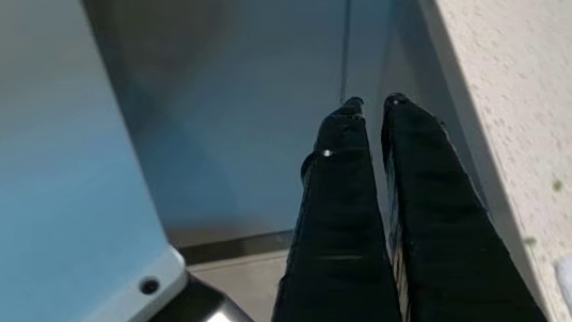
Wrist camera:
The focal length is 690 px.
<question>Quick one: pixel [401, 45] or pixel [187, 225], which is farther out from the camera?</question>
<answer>pixel [187, 225]</answer>
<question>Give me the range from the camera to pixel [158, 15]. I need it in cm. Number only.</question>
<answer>71.3</answer>
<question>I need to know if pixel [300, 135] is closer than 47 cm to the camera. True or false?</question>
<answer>false</answer>
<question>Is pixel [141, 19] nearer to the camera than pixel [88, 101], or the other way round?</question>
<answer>pixel [88, 101]</answer>
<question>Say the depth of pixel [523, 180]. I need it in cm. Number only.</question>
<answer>44.7</answer>
